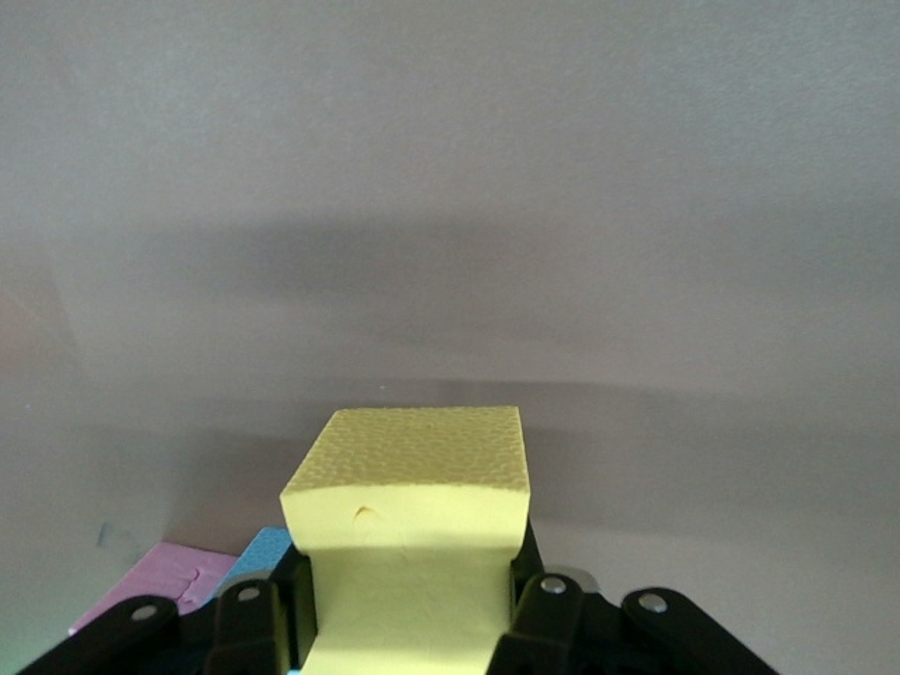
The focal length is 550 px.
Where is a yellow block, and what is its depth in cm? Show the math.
Position in the image: (404, 505)
Opposite edges: (293, 541), (521, 541)
Size in the image = 521 - 293 = 228 px
Real size: about 5.4 cm
Depth = focal length * real size / size in the image = 550 * 5.4 / 228 = 13.0 cm
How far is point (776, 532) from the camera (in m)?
0.222
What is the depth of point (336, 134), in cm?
20.4
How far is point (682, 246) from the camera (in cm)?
19.5
